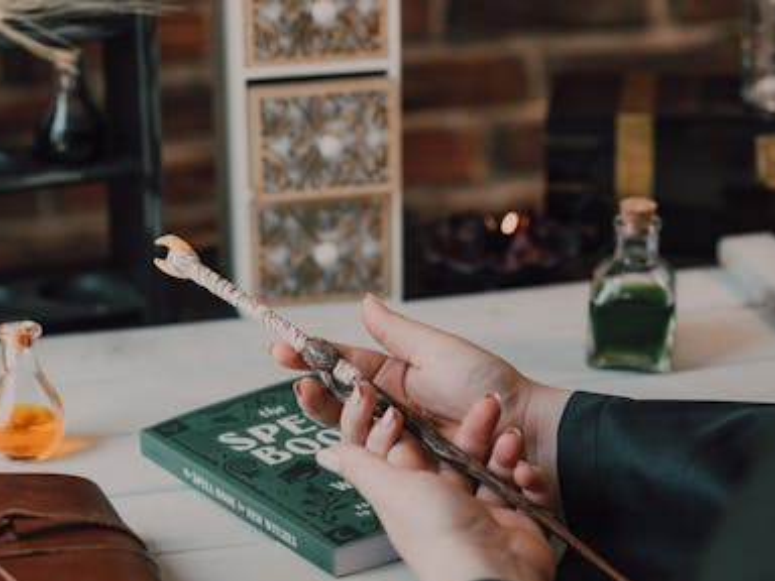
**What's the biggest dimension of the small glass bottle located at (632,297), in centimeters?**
Best guess, 12.7 cm.

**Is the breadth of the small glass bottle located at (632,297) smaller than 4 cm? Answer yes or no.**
no

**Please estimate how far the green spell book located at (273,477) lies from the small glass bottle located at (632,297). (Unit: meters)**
I get 0.372 m.

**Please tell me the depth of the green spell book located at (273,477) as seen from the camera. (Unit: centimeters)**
Depth: 171.5 cm.

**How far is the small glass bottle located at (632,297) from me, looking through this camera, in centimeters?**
Depth: 194.3 cm.

